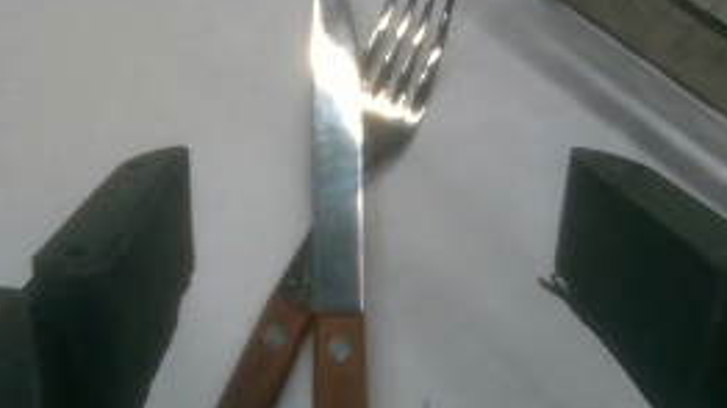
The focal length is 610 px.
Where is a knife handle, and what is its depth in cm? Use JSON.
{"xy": [339, 331], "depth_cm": 15.8}
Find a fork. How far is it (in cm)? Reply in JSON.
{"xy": [400, 54], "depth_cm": 19.2}
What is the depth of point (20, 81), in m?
0.203
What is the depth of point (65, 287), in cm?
6.5
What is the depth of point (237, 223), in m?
0.181
